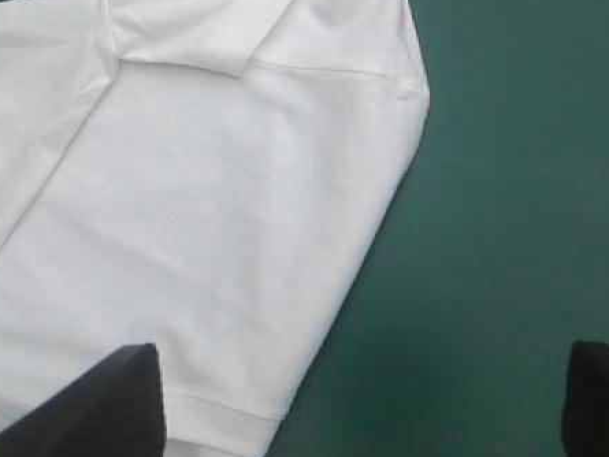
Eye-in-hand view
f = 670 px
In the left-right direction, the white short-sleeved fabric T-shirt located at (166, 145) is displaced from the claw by 10 cm to the left.
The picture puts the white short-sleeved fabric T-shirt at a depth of 35 cm.
